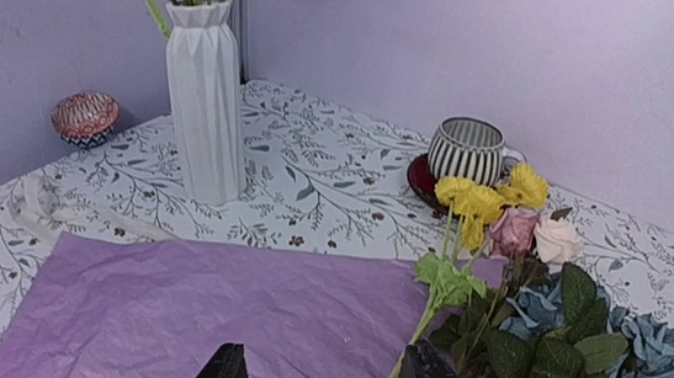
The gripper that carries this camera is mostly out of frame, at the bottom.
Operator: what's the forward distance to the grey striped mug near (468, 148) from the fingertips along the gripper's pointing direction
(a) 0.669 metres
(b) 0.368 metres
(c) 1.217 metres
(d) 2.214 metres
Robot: (b)
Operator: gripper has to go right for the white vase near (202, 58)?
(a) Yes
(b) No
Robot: (b)
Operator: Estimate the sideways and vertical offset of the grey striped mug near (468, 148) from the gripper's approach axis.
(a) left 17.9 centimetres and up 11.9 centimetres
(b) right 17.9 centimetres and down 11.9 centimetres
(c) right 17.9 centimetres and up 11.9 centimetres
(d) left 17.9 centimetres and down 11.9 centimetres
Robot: (b)
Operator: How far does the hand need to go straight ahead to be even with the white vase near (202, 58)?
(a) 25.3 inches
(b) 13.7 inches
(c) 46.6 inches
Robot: (b)
